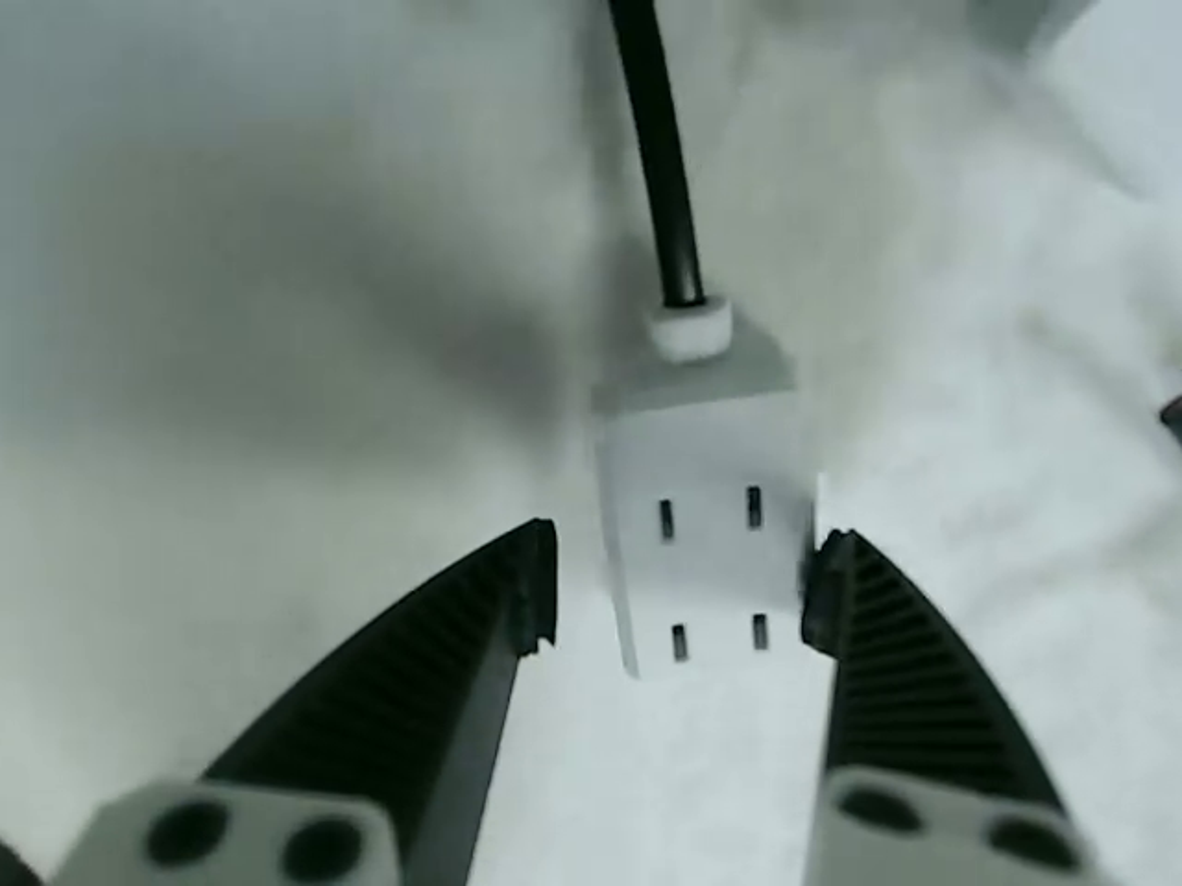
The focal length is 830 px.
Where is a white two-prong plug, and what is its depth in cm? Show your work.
Pixel: (708, 475)
Edge pixels: (601, 500), (813, 470)
Size in pixels = √((813 − 601)² + (500 − 470)²) = 214 px
Real size ≈ 3.0 cm
Distance from the camera = focal length × real size ÷ size in pixels = 830 × 3.0 ÷ 214 = 11.6 cm
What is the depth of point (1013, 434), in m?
0.130
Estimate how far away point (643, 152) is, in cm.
10.1
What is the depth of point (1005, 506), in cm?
13.5
